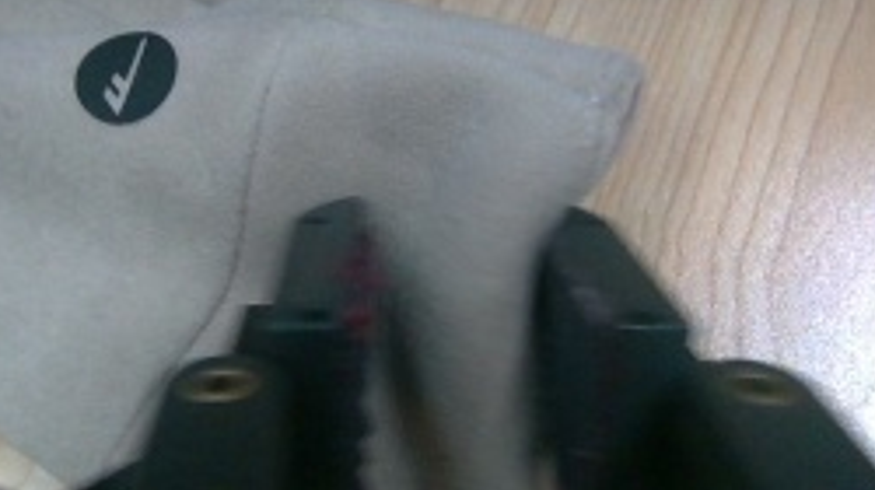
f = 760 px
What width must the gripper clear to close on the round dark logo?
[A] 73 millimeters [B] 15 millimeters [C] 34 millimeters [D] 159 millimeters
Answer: B
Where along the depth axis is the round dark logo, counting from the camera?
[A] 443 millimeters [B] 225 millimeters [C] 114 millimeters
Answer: C
